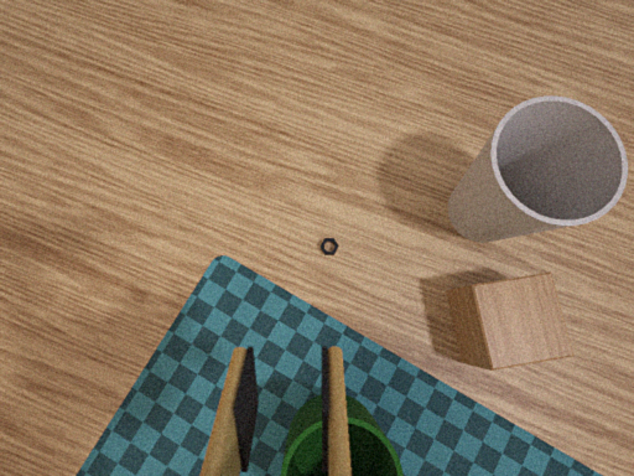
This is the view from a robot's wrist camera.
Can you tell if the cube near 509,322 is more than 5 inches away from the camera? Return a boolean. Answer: True
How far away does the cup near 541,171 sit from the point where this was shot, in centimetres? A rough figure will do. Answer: 30 centimetres, roughly.
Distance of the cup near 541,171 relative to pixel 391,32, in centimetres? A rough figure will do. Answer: That's roughly 18 centimetres.
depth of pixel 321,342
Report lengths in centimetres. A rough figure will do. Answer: I'd say 32 centimetres.
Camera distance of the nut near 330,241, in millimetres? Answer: I'd estimate 330 millimetres.
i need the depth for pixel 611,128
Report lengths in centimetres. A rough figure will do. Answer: Approximately 24 centimetres.
